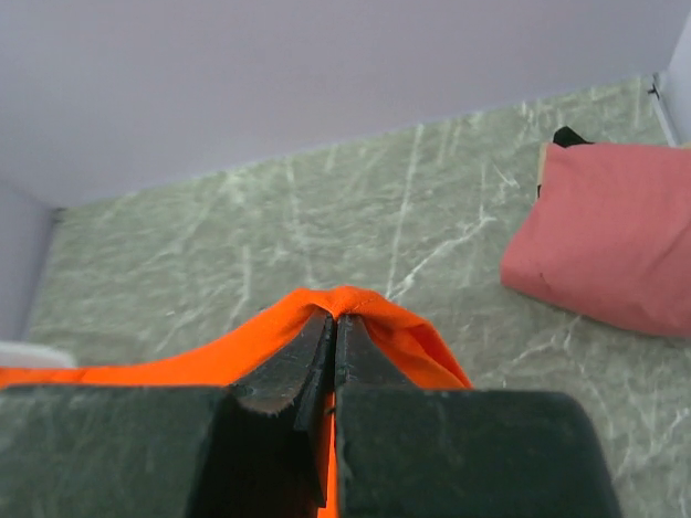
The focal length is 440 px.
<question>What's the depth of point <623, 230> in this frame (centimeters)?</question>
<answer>46.0</answer>
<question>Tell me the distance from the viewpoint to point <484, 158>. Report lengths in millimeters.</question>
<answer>654</answer>
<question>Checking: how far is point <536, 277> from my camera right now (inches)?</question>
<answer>19.9</answer>
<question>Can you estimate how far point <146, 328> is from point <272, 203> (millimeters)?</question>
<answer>301</answer>
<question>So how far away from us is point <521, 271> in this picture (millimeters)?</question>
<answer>520</answer>
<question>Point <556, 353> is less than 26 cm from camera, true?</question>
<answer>No.</answer>
